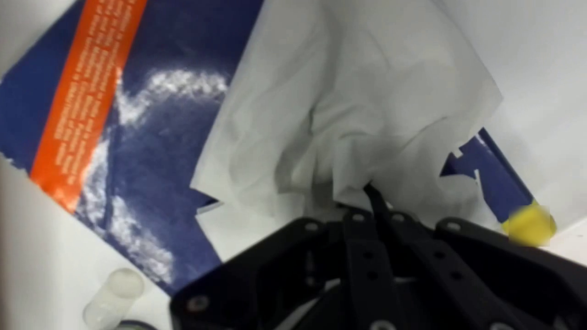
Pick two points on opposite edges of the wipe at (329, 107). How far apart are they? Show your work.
Actual size ≈ 12.0 cm
Endpoints: (223, 102), (489, 116)
Apparent size = √((489 - 223)² + (116 - 102)²) = 266 px
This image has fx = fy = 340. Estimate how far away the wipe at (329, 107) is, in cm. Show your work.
Distance = focal length · actual size / apparent size = 340 · 12.0 / 266 = 15.3 cm
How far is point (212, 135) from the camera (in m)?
0.152
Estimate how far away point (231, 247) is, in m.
0.170
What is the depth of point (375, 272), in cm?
9.0
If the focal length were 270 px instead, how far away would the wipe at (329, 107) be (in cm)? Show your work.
Distance = focal length · actual size / apparent size = 270 · 12.0 / 266 = 12.2 cm
